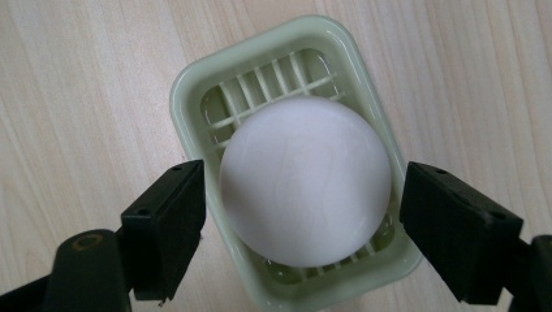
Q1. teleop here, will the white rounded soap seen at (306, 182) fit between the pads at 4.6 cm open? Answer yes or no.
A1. no

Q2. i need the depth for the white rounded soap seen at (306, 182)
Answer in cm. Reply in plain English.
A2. Along the camera's viewing axis, the white rounded soap seen at (306, 182) is 10.0 cm out.

